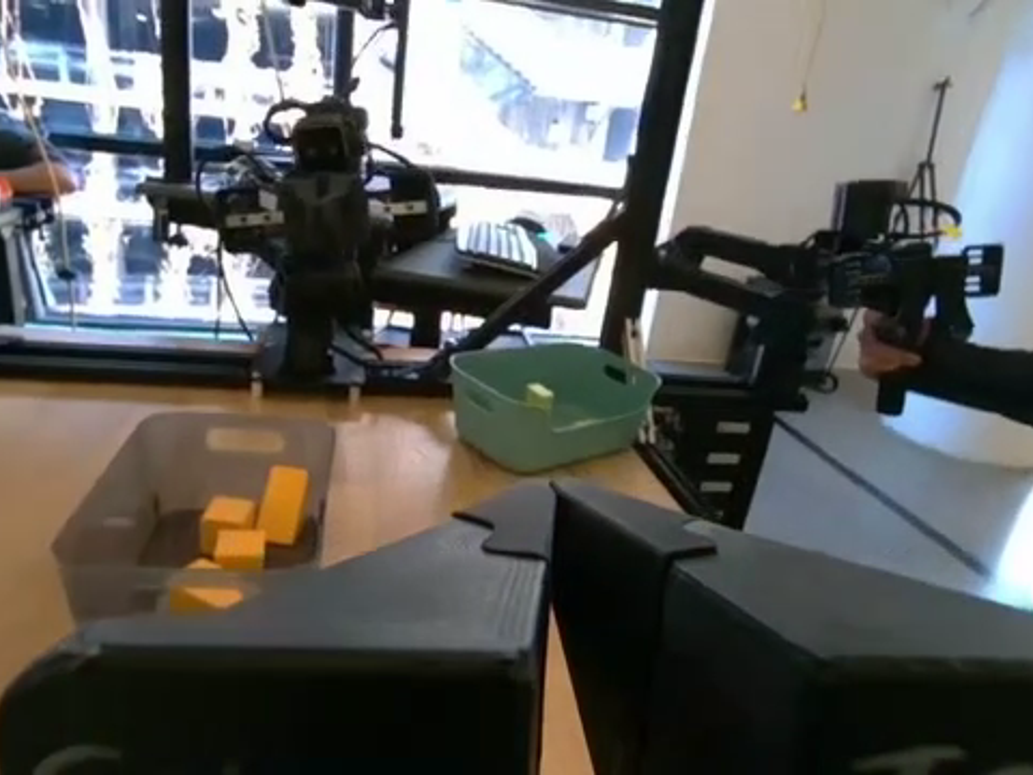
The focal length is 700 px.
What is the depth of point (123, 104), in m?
2.55
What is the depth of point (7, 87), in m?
2.47
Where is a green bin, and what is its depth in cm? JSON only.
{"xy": [534, 440], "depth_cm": 65.9}
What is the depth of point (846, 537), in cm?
221.6
